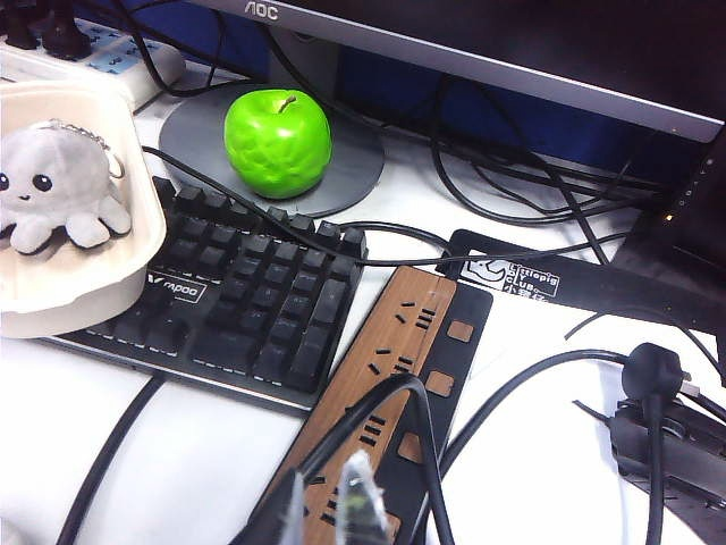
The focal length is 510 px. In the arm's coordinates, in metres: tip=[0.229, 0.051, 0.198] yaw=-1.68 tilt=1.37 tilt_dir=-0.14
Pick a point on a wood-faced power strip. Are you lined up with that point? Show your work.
Wood-faced power strip: pixel (382, 337)
Spot straight below the gripper: below the picture
Gap right in the picture: about 0.034 m
Gap up in the picture: about 0.156 m
Picture right, in the arm's axes = (cos(yaw), sin(yaw)) = (cos(-1.68), sin(-1.68)) = (-0.109, -0.994)
Picture up, in the arm's axes = (-sin(yaw), cos(yaw)) = (0.994, -0.109)
Move = gap right * picture right + gap up * picture up = 0.034 * (-0.109, -0.994) + 0.156 * (0.994, -0.109) = (0.151, -0.051) m
New position = tip + move = (0.229, 0.051) + (0.151, -0.051) = (0.380, 0.000) m
Length of the move = sqrt(0.151^2 + (-0.051)^2) = 0.159 m
Lined up (within 0.02 m)? 0.159 >= 0.02, so no
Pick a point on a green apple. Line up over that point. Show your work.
Green apple: pixel (278, 141)
Spot straight below the gripper: below the picture
Gap right in the picture: about -0.048 m
Gap up in the picture: about 0.281 m
Picture right, in the arm's axes = (cos(yaw), sin(yaw)) = (cos(-1.68), sin(-1.68)) = (-0.109, -0.994)
Picture up, in the arm's axes = (-sin(yaw), cos(yaw)) = (0.994, -0.109)
Move = gap right * picture right + gap up * picture up = -0.048 * (-0.109, -0.994) + 0.281 * (0.994, -0.109) = (0.285, 0.017) m
New position = tip + move = (0.229, 0.051) + (0.285, 0.017) = (0.514, 0.068) m
Length of the move = sqrt(0.285^2 + 0.017^2) = 0.286 m
Lined up already (within 0.02 m)? 0.286 >= 0.02, so no
